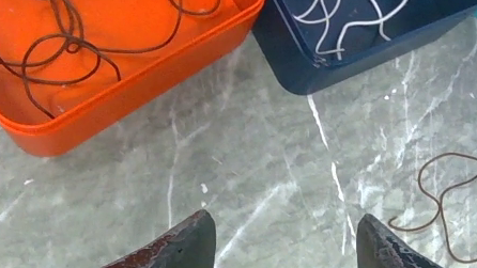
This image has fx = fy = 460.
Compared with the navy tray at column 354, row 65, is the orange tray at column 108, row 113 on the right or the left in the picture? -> Left.
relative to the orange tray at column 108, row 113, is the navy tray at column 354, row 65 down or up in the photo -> Up.
